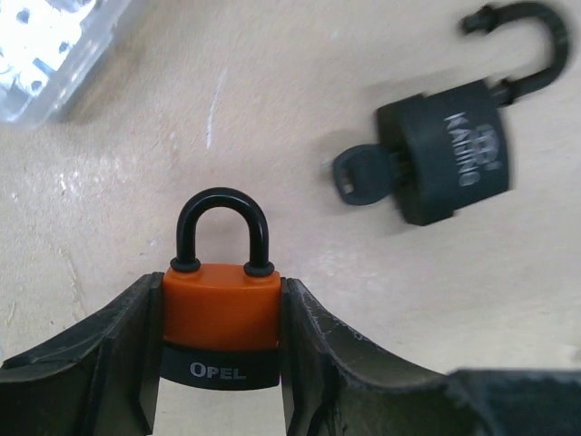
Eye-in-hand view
Shove the orange-bodied padlock at (221,297) toward the black KAIJING padlock at (438,163): does it go right or left in this picture? Return JSON.
Answer: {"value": "right"}
Suppose the black KAIJING padlock at (438,163) and the orange-bodied padlock at (221,297) swapped spots. In the image, which side of the orange-bodied padlock at (221,297) would the black KAIJING padlock at (438,163) then be on: left or right? Return JSON.
Answer: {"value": "left"}
